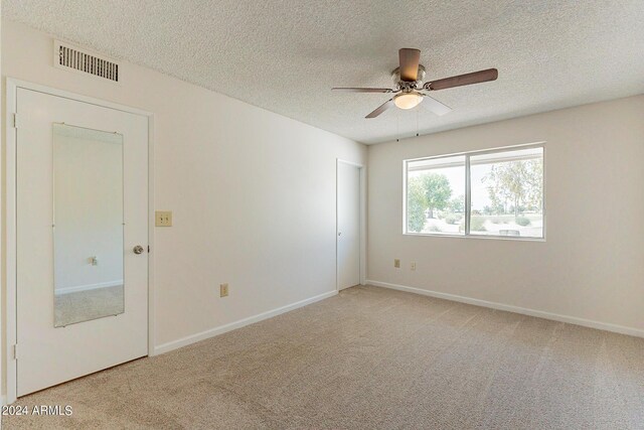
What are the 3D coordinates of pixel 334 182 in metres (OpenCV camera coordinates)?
(0.18, -0.47, 4.80)

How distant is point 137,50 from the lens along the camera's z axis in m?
2.54

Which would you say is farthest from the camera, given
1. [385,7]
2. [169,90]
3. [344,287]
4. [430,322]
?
[344,287]

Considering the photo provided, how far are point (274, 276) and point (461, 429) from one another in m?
2.43

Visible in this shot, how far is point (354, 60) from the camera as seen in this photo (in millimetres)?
2623

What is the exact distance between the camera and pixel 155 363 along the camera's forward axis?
8.89ft

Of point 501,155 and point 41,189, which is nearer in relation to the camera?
point 41,189

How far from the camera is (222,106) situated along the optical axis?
132 inches

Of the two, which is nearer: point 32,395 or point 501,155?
point 32,395

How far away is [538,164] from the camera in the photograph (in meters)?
3.92

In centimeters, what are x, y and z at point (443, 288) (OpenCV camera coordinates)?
(168, 102, 460)

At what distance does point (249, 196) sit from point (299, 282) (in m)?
1.31

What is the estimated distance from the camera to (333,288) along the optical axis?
15.7 ft

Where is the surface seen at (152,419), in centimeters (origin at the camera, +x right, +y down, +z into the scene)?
(-105, 126, 205)

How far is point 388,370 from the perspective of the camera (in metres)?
2.61

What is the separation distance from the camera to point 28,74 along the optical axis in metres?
2.26

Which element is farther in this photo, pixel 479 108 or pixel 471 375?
pixel 479 108

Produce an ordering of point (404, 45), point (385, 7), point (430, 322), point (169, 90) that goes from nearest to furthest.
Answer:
point (385, 7) < point (404, 45) < point (169, 90) < point (430, 322)

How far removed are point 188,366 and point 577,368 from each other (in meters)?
3.10

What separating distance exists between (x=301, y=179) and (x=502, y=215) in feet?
8.46

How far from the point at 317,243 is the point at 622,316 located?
3.37 metres

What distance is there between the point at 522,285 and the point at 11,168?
491cm

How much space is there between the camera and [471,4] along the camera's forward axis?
2.01m
